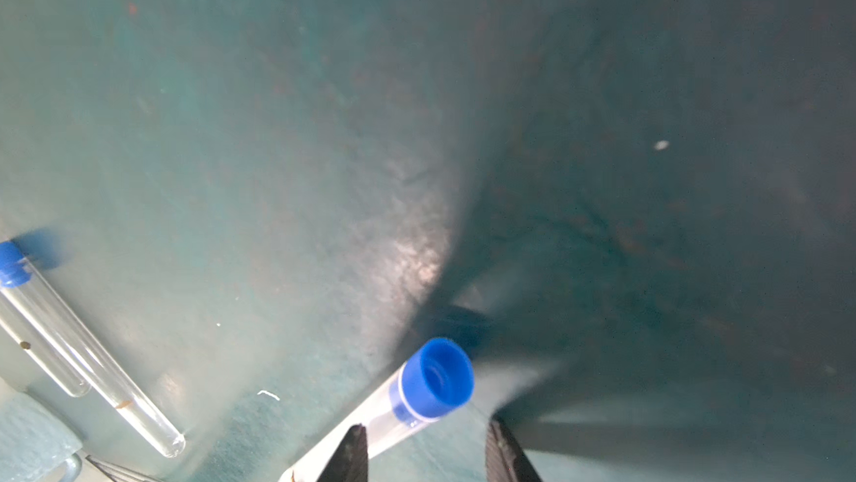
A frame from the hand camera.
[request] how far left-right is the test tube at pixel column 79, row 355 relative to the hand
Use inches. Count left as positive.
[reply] 8.0
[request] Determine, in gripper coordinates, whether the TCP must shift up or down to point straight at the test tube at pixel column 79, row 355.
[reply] down
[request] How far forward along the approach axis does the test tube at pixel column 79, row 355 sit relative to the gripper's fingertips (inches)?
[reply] 3.3
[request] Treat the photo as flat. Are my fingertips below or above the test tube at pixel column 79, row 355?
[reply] below
